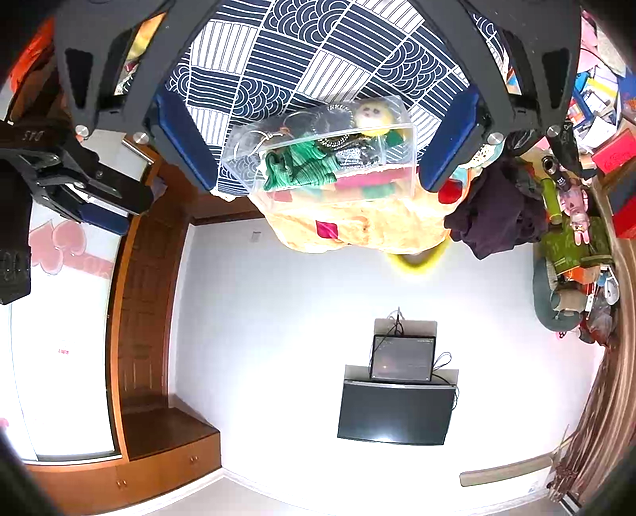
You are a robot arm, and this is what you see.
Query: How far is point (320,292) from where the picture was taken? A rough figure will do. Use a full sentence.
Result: The estimated depth of point (320,292) from the camera is 6 ft.
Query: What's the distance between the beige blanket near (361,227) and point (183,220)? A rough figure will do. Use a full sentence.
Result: Going straight from the beige blanket near (361,227) to point (183,220) covers 7 ft.
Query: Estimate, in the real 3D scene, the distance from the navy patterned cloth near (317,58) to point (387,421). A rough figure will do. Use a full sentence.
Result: The distance of the navy patterned cloth near (317,58) from point (387,421) is about 6 ft.
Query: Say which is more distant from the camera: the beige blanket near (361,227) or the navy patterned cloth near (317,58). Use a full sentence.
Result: From the camera's viewpoint, the farther of the beige blanket near (361,227) and the navy patterned cloth near (317,58) is the beige blanket.
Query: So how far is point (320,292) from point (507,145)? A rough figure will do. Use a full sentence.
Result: As the crow flies, point (320,292) to point (507,145) is 5 ft.
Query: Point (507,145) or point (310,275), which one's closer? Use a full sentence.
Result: Measured from the camera, the closer of point (310,275) and point (507,145) is point (507,145).
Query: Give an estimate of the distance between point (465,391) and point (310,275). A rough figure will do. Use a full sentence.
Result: The direct distance between point (465,391) and point (310,275) works out to 4 ft.
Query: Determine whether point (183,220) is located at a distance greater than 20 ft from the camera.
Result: no
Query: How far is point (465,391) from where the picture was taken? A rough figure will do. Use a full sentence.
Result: From the viewpoint of this photo, point (465,391) is 4 ft away.
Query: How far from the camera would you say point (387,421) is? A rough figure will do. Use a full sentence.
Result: The image puts point (387,421) at a depth of 4 ft.
